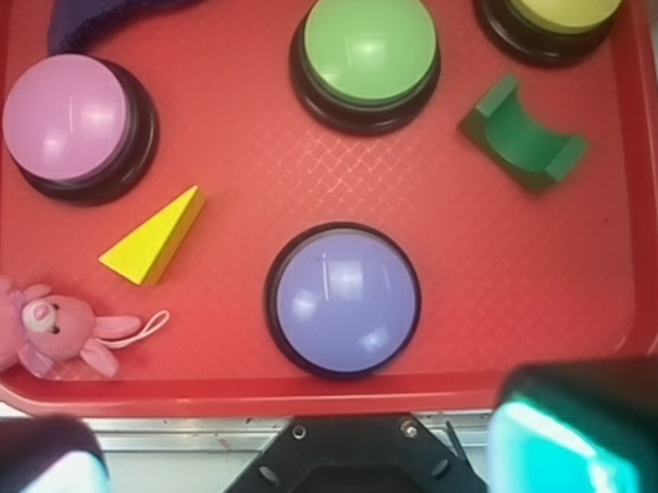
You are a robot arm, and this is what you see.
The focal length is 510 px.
lens-to-pink button distance - 28.2 cm
deeper object, the purple button at pixel (343,298) vs the surface at (454,100) - the surface at (454,100)
pixel of the pink bunny - (46,327)
yellow wedge in frame - yes
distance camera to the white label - no white label in view
